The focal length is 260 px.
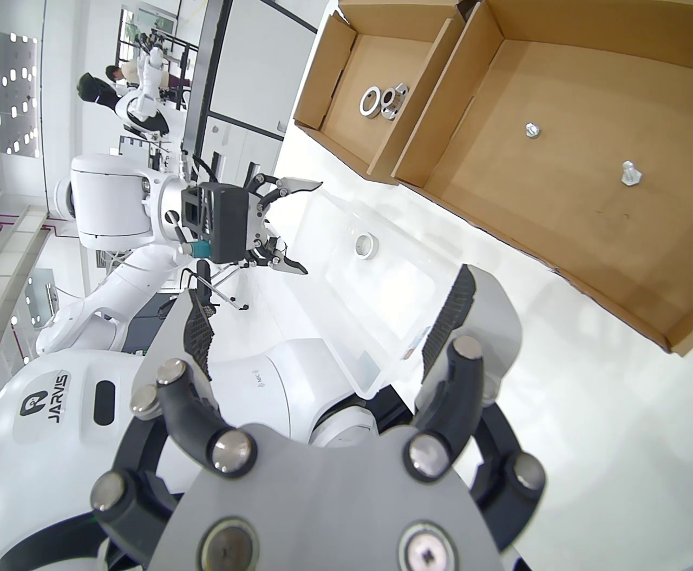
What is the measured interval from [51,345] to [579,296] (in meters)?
0.726

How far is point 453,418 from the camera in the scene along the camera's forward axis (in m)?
0.061

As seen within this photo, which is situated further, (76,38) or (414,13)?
(76,38)

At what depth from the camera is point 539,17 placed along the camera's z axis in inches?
8.89

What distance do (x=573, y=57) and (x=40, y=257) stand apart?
7.469 metres

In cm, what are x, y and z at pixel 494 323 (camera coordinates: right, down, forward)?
(4.9, 1.4, 7.6)

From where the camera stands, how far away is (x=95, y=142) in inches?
175.98

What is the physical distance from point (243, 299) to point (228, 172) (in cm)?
264.5

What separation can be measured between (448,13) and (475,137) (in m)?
0.154

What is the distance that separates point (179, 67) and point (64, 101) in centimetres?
301.6

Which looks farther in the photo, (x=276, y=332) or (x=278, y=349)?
(x=276, y=332)

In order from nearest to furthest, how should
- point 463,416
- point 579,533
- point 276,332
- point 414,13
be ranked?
point 463,416 < point 579,533 < point 414,13 < point 276,332

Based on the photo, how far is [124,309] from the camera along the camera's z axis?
0.479 metres

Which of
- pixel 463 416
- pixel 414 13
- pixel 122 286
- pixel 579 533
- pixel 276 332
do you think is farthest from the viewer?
pixel 276 332

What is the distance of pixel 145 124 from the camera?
5.691 ft

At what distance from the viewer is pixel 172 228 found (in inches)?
11.38

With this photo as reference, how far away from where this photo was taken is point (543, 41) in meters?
0.255

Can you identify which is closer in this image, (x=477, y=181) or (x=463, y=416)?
(x=463, y=416)

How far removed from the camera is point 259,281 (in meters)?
2.943

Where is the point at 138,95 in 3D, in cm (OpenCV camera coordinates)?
(-121.6, -116.2, 157.4)

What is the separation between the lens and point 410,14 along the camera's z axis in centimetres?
34.3

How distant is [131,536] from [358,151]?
0.553 metres

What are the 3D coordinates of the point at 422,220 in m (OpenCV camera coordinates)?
(0.136, -0.086, 0.389)
